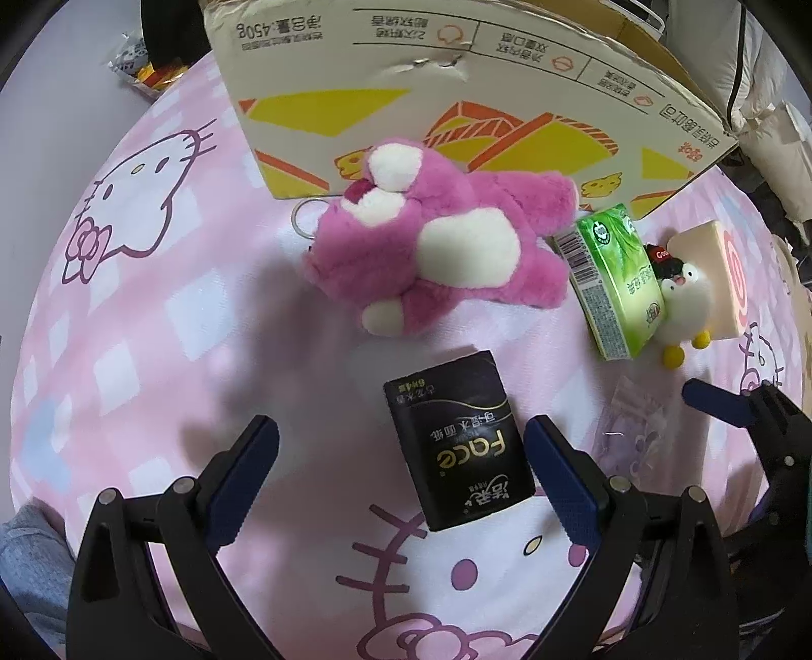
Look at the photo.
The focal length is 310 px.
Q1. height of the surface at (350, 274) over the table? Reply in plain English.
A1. Its height is 0.031 m.

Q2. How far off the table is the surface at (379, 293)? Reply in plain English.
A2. Its height is 0.024 m.

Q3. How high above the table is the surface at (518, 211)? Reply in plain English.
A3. Its height is 0.040 m.

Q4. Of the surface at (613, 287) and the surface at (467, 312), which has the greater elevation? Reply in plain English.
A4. It's the surface at (613, 287).

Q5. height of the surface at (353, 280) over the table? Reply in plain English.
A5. Its height is 0.029 m.

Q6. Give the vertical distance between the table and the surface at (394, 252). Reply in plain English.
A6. Its height is 0.034 m.

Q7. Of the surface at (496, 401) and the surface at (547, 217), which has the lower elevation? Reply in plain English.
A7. The surface at (496, 401) is lower.

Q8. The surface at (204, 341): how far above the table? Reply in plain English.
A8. Its height is 0.000 m.

